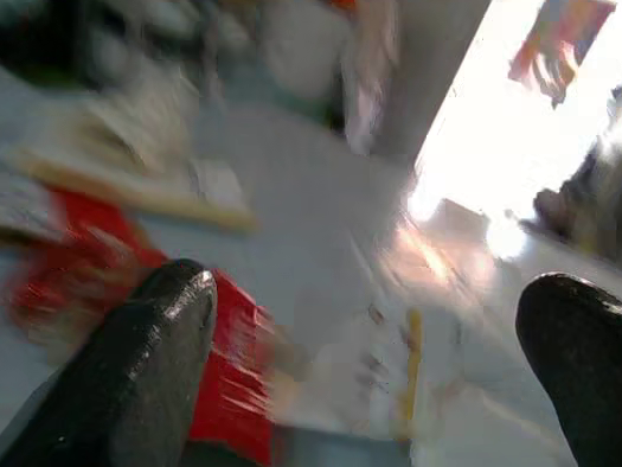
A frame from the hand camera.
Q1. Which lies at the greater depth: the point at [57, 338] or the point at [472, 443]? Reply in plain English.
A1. It would be the point at [472, 443].

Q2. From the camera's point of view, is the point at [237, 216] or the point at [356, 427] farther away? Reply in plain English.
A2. The point at [237, 216], by depth.

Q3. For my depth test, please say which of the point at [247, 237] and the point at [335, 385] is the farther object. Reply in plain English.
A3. The point at [247, 237].

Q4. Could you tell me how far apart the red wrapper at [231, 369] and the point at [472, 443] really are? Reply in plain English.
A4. Approximately 4.5 inches.

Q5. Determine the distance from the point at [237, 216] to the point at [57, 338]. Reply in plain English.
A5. Around 7.6 inches, point to point.

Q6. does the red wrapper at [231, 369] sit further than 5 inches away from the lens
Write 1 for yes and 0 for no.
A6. 1

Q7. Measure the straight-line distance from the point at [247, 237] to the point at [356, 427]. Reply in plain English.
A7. ~7.7 inches

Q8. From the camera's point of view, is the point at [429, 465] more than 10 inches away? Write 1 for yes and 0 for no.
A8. 0

